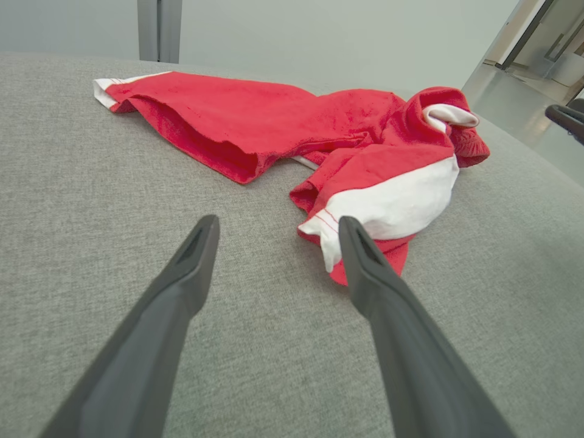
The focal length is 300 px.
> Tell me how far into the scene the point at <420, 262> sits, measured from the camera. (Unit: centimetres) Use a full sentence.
The point at <420, 262> lies at roughly 19.9 cm from the camera.
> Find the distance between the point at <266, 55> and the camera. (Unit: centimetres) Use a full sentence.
From the lens, the point at <266, 55> is about 64.4 cm away.
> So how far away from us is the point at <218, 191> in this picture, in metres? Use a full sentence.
The point at <218, 191> sits 0.182 m from the camera.
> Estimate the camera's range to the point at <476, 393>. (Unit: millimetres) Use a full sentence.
The point at <476, 393> appears at a camera distance of 56 mm.
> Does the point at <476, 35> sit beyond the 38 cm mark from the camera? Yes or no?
yes
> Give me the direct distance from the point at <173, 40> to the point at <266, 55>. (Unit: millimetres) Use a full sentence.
A string stretched from the point at <173, 40> to the point at <266, 55> would measure 199 mm.
